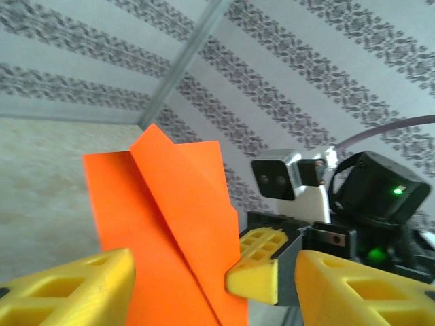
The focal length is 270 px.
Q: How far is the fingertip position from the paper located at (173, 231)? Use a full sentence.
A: Right now, the paper located at (173, 231) is 7.9 cm from the gripper tips.
